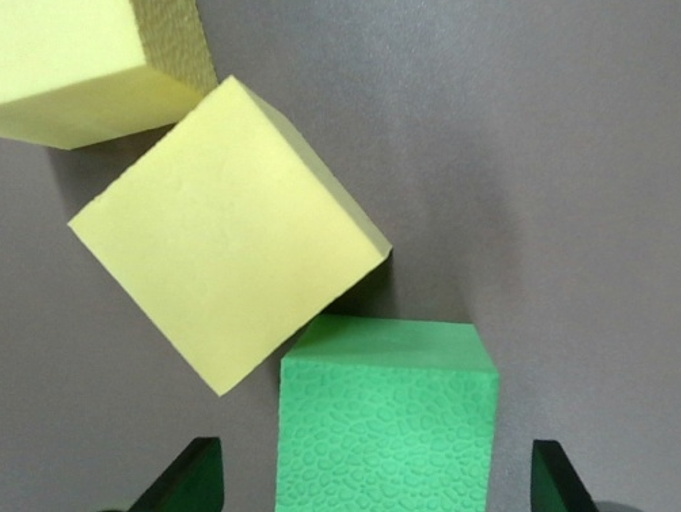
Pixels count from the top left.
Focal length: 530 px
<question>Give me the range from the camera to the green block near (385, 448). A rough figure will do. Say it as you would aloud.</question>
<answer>one hundred forty-five millimetres</answer>
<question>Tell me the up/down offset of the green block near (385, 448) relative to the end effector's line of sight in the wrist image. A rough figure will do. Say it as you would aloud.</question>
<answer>fifteen millimetres up</answer>
